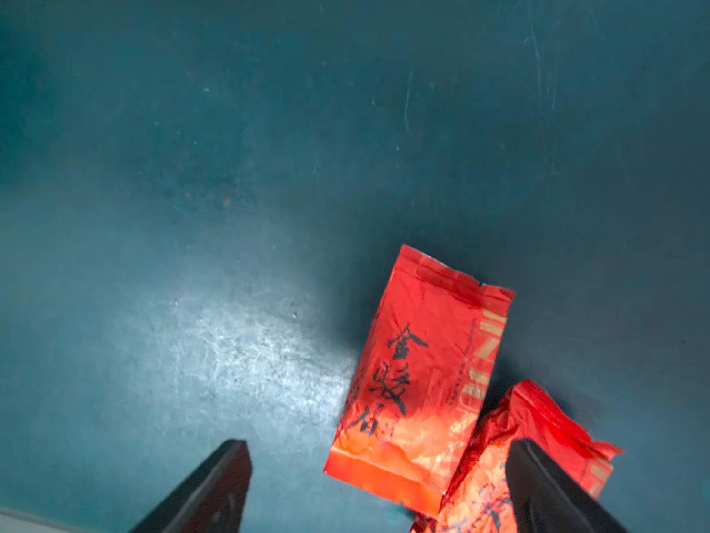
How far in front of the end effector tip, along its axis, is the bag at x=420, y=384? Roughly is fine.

0.04 metres

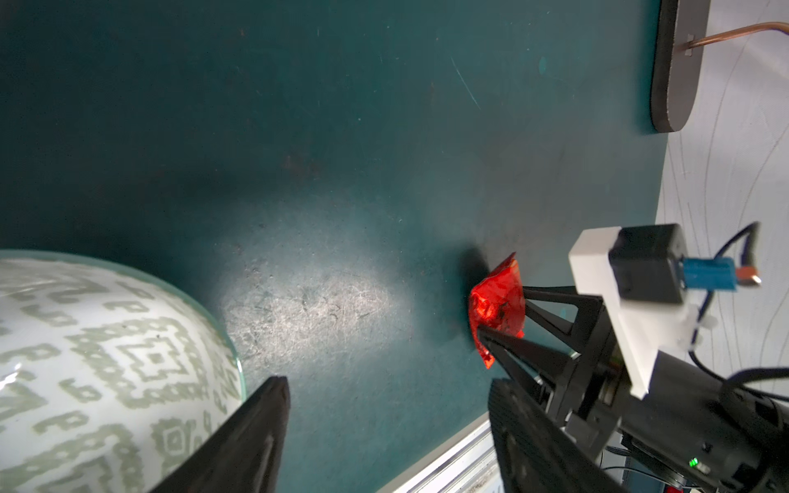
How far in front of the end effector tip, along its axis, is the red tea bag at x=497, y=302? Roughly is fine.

0.13 metres

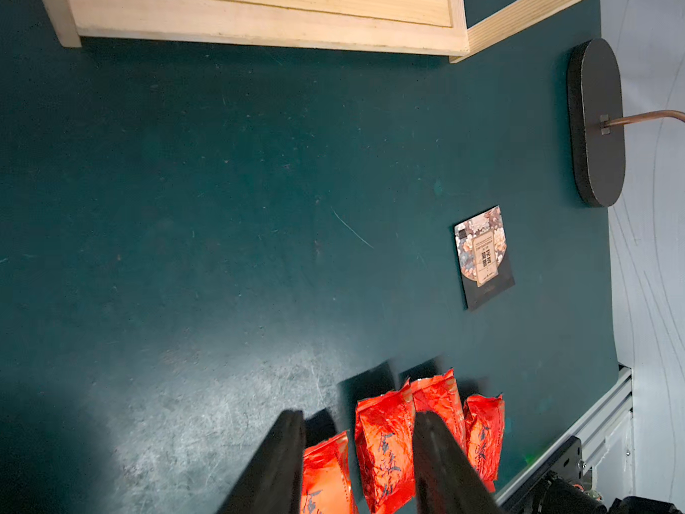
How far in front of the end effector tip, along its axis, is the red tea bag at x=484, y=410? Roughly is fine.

0.17 metres

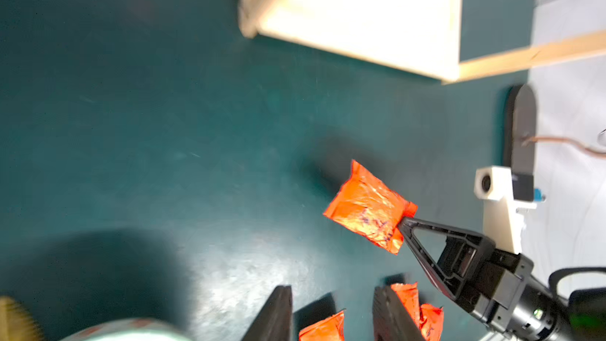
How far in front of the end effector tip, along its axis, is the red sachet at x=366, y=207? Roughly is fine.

0.12 metres

